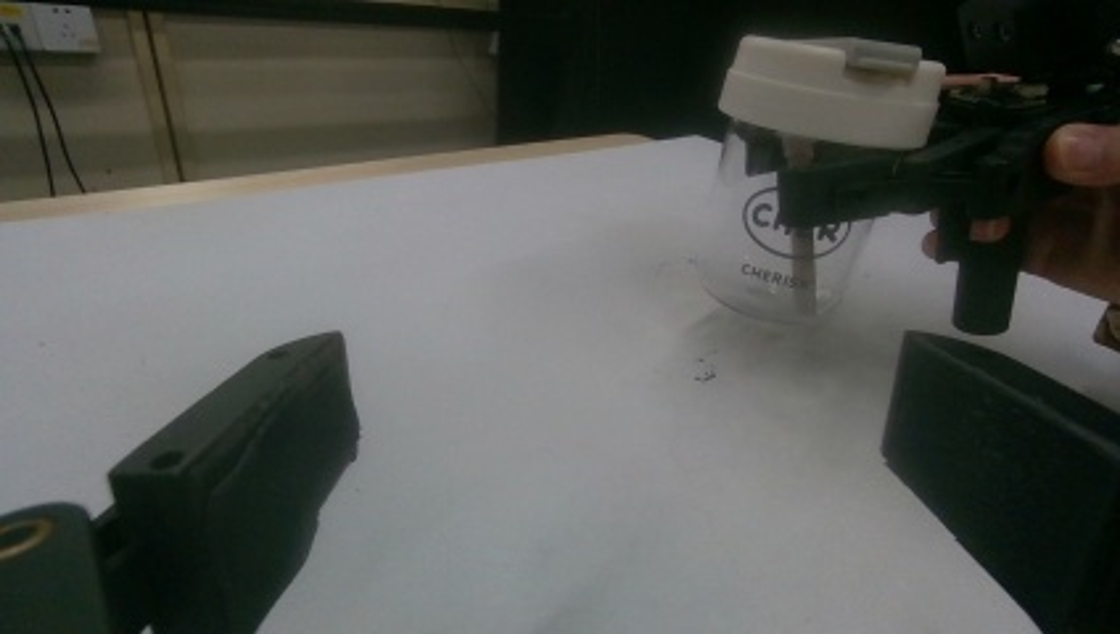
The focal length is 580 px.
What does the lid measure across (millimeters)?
34 mm.
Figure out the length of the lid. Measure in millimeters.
76 mm.
